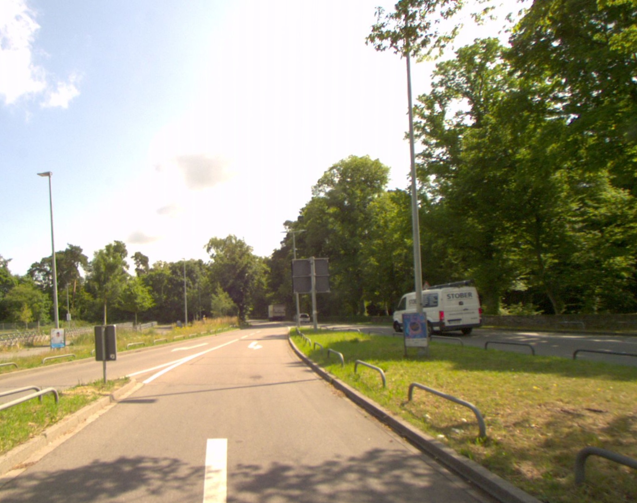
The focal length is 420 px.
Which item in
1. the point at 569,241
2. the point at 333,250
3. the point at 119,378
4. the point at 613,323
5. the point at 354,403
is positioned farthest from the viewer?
the point at 333,250

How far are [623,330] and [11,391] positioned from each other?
2553cm

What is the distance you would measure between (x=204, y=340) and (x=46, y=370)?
1487cm

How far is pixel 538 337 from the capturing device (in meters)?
20.4

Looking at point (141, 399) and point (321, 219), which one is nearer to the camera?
point (141, 399)

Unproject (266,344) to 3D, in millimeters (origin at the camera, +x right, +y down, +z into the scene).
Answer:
(-2870, 4829, 21744)

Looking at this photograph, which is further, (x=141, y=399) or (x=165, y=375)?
(x=165, y=375)

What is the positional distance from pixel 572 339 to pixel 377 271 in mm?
33151

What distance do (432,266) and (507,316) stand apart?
37.6ft

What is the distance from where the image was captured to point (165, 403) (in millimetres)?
7247

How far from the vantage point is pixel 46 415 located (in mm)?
5366

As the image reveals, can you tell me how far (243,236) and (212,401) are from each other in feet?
193

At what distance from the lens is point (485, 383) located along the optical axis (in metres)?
8.34

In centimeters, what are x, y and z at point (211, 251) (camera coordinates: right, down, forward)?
(-2015, -13, 7644)

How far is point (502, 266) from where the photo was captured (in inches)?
1233

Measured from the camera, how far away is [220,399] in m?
7.69

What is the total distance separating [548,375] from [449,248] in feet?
93.0

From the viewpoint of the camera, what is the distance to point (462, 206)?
30192 millimetres

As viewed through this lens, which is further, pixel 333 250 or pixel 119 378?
pixel 333 250

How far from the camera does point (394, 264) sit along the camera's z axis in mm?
49673

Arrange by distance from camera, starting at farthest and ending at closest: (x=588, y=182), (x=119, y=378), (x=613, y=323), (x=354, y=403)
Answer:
(x=588, y=182), (x=613, y=323), (x=119, y=378), (x=354, y=403)

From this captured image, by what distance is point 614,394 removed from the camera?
736 centimetres

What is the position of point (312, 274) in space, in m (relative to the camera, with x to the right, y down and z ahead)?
(-0.67, 1.53, 27.42)
